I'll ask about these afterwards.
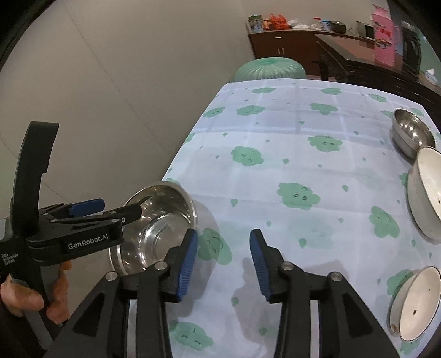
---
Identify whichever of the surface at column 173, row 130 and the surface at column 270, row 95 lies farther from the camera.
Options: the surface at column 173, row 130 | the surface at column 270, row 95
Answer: the surface at column 173, row 130
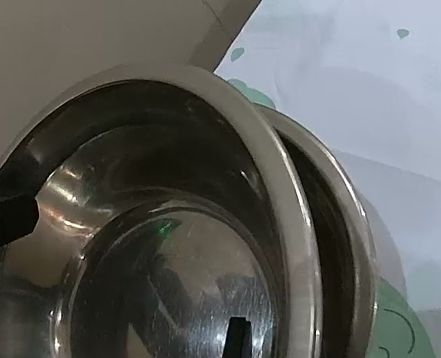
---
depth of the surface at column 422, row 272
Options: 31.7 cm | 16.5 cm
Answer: 16.5 cm
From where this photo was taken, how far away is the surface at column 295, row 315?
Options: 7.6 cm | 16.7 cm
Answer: 7.6 cm
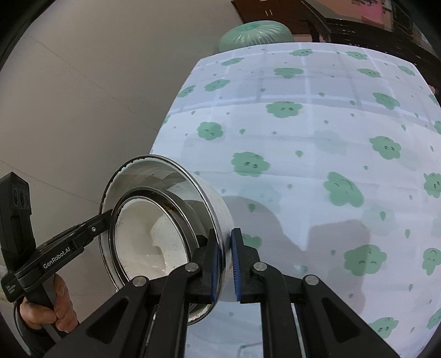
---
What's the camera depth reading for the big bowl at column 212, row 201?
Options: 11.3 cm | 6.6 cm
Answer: 11.3 cm
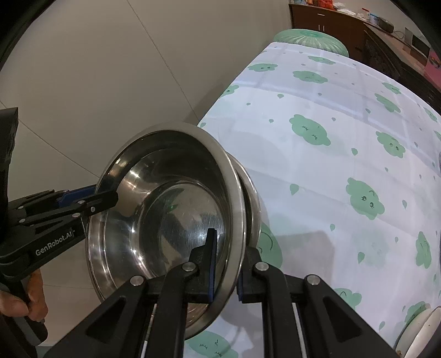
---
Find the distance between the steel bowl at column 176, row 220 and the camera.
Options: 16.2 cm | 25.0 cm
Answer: 16.2 cm
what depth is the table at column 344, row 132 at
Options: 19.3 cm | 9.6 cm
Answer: 19.3 cm
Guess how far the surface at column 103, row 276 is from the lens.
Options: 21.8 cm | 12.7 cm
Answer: 12.7 cm
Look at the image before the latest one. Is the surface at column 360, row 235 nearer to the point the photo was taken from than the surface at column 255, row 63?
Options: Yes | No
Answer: Yes
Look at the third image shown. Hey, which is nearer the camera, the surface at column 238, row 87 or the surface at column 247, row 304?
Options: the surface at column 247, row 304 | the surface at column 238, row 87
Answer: the surface at column 247, row 304
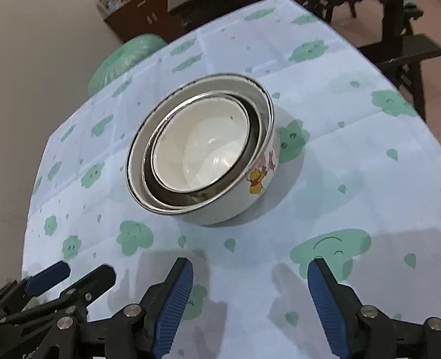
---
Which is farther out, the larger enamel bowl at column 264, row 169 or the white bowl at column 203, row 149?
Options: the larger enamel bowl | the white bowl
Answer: the white bowl
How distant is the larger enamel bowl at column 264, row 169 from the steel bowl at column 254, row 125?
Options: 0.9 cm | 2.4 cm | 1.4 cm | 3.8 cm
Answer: 3.8 cm
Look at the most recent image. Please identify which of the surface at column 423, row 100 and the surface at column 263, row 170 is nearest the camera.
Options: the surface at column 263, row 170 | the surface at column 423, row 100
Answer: the surface at column 263, row 170
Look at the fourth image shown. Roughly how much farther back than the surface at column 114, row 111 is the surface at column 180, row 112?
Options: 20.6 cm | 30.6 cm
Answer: 20.6 cm
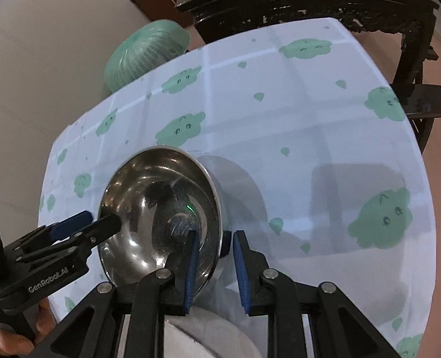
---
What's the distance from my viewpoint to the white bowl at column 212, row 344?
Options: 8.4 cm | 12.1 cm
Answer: 8.4 cm
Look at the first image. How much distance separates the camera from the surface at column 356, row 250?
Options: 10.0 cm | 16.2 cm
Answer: 16.2 cm
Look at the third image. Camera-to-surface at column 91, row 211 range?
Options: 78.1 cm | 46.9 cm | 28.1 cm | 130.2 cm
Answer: 46.9 cm
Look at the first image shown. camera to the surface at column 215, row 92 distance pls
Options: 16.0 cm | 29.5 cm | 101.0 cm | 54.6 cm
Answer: 101.0 cm
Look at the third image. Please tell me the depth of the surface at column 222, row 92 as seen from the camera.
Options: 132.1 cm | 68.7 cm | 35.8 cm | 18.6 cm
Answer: 35.8 cm
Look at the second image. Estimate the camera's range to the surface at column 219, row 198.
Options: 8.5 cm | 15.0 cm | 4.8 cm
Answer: 15.0 cm
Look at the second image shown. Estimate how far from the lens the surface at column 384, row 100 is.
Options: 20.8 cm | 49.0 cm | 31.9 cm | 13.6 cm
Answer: 20.8 cm
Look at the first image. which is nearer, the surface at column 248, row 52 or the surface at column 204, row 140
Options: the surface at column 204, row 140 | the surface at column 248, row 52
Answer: the surface at column 204, row 140
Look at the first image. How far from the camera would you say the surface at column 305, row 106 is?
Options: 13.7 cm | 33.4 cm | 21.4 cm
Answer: 33.4 cm
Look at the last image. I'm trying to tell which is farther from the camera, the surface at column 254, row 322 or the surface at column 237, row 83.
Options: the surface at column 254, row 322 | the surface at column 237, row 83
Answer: the surface at column 237, row 83
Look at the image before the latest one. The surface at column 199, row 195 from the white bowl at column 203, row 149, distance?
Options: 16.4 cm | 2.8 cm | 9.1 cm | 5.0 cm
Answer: 9.1 cm
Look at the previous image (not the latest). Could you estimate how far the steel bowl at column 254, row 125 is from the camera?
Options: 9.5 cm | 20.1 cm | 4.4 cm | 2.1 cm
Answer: 20.1 cm
